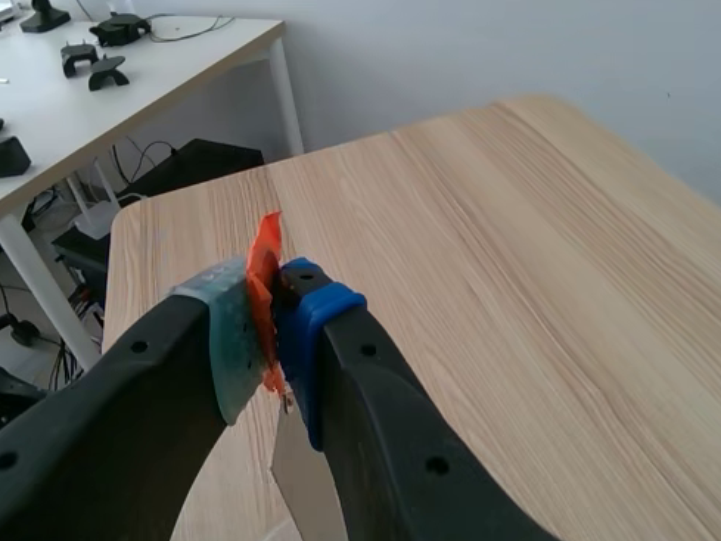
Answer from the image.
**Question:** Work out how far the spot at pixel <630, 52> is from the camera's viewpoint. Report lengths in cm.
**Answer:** Somewhere near 85.1 cm.

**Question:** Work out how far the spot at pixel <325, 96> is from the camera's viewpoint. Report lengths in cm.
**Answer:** Somewhere near 120.6 cm.

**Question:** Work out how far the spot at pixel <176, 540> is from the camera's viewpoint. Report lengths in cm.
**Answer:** Somewhere near 38.5 cm.

